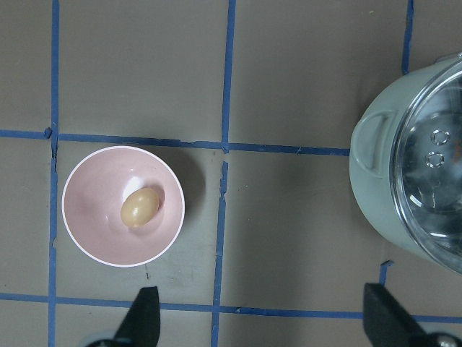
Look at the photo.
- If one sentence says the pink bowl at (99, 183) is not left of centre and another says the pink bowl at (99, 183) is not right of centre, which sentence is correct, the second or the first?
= the second
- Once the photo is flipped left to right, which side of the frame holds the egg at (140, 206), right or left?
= right
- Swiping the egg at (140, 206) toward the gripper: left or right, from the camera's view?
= right
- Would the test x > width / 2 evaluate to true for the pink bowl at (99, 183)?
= no
